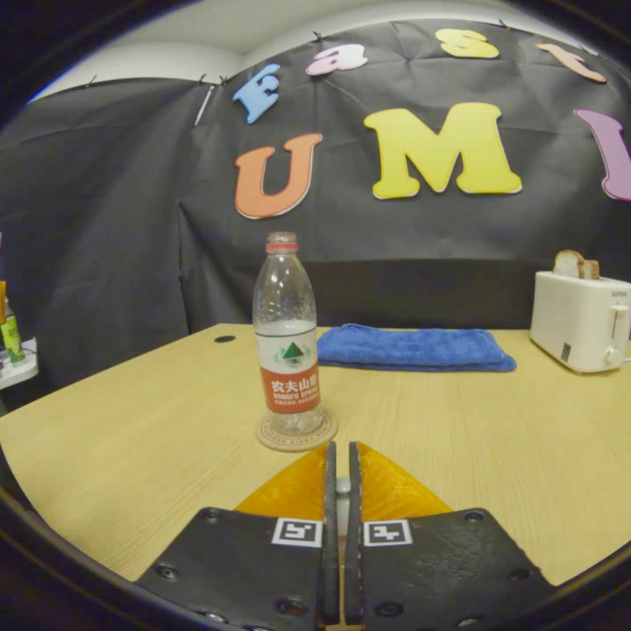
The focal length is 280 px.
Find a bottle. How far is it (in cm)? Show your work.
Location: (284, 309)
Edge pixels: (255, 337), (316, 331)
Size in the image = √((316 - 255)² + (337 - 331)²) = 61 px
Physical size ≈ 5.9 cm
Distance from the camera = focal length · physical size / size in the image = 280 · 5.9 / 61 = 27.1 cm
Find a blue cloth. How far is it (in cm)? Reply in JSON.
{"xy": [354, 347], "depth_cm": 51.5}
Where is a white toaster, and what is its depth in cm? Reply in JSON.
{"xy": [584, 305], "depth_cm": 31.7}
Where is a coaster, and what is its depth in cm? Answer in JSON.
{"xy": [284, 443], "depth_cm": 26.3}
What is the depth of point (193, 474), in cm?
20.2
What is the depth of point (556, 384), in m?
0.327
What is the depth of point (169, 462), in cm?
21.5
